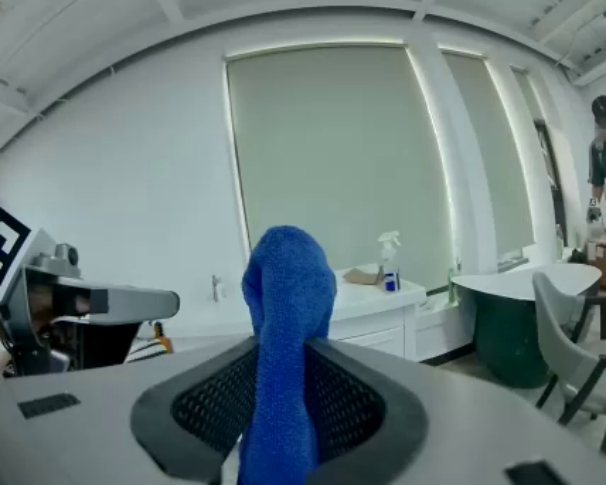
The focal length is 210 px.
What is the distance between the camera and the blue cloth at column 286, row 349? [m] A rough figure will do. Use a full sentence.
The blue cloth at column 286, row 349 sits 0.09 m from the camera.
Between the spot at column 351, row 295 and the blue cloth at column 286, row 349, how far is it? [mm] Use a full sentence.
From the blue cloth at column 286, row 349 to the spot at column 351, row 295 it is 836 mm.
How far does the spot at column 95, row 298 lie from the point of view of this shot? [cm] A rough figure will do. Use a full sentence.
Measured from the camera, the spot at column 95, row 298 is 10 cm away.
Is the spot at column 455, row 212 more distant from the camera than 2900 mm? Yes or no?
no
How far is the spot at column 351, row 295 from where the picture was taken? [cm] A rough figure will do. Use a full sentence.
The estimated depth of the spot at column 351, row 295 from the camera is 88 cm.
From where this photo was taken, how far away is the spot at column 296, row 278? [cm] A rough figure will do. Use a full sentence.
Measured from the camera, the spot at column 296, row 278 is 10 cm away.
